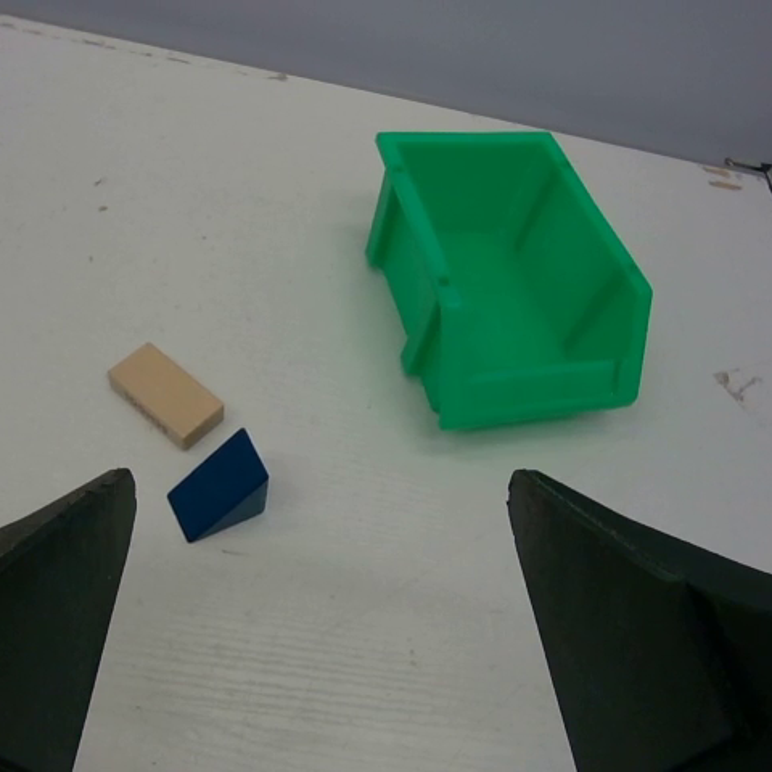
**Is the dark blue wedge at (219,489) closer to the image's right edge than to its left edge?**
no

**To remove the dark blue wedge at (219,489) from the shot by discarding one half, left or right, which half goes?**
left

